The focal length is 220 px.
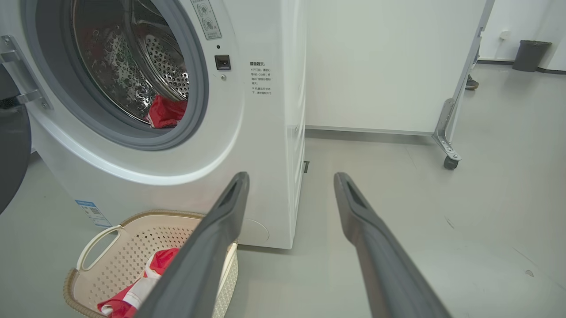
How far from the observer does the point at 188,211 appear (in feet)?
1.573

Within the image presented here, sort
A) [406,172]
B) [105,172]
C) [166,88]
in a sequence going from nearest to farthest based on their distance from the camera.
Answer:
1. [105,172]
2. [166,88]
3. [406,172]

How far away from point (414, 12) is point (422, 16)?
0.091ft

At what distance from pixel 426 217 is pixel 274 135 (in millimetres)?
538

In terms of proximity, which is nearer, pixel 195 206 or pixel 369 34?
pixel 195 206

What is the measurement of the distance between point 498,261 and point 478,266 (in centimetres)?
5.8

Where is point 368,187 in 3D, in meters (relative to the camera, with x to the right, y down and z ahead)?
(0.292, 0.039, 0.733)

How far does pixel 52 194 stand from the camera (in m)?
0.753

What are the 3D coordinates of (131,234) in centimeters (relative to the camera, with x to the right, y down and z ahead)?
(-33.4, 13.1, 47.4)

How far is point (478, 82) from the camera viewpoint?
1681 millimetres

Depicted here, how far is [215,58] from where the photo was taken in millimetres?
304

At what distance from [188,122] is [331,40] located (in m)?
0.623

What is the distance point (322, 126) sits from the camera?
3.092 ft

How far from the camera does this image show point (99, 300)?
15.39 inches

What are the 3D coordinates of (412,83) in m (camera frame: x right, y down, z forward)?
(0.471, -0.335, 0.768)

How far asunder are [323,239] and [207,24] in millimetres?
517

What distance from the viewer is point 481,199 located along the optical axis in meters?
0.655

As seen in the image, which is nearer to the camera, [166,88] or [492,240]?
[492,240]

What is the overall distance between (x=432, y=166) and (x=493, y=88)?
4.698 ft

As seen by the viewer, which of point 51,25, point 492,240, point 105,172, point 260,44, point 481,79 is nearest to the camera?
point 260,44

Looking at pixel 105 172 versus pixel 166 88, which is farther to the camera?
pixel 166 88

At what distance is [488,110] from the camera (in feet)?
4.014

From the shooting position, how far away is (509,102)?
4.315 feet
